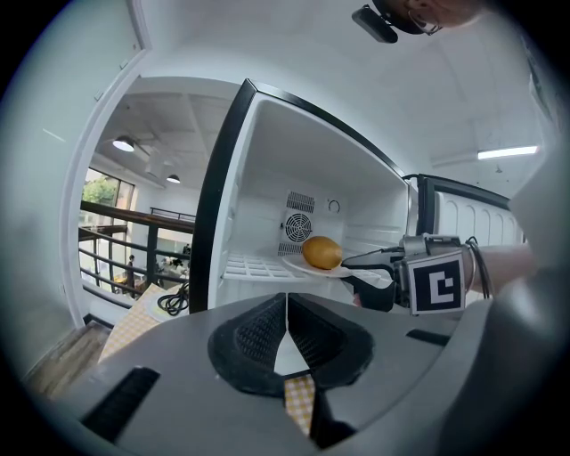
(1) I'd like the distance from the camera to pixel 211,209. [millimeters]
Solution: about 125 mm
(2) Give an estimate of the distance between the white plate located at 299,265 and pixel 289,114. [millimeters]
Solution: about 252 mm
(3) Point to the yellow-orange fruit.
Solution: 322,253
